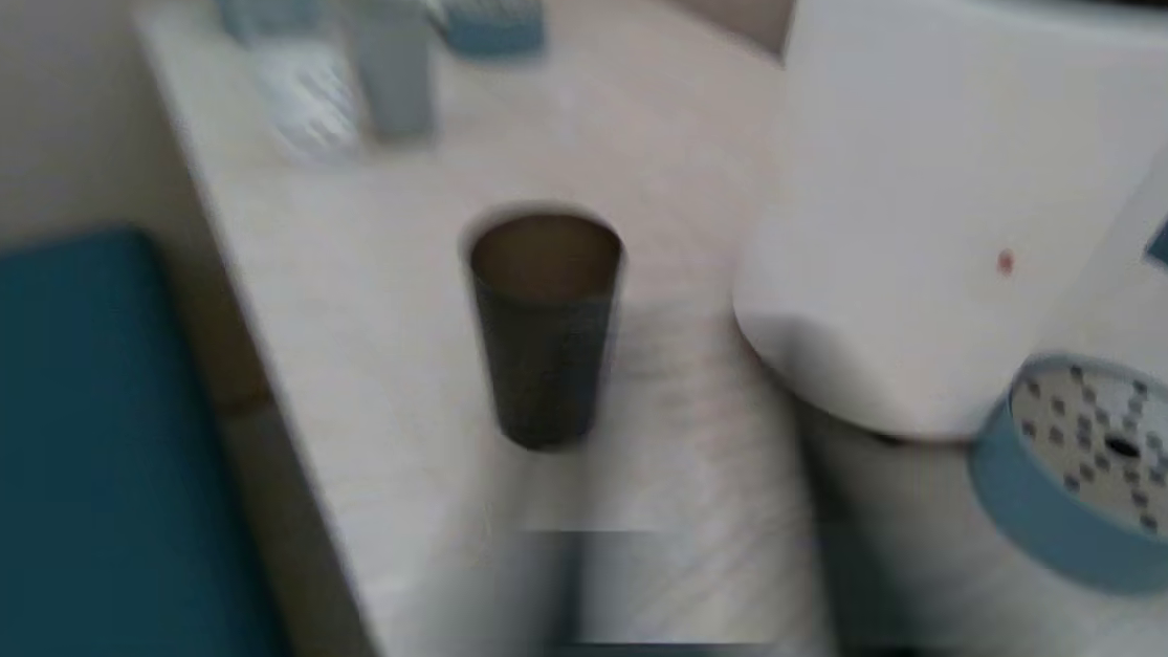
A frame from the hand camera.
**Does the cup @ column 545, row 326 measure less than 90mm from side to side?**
Yes

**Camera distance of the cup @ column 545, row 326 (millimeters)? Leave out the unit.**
309

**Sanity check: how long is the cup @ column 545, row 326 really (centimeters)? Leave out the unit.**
12.9

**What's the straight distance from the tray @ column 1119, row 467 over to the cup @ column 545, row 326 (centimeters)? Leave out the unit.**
30.0

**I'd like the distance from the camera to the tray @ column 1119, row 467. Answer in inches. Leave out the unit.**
13.6

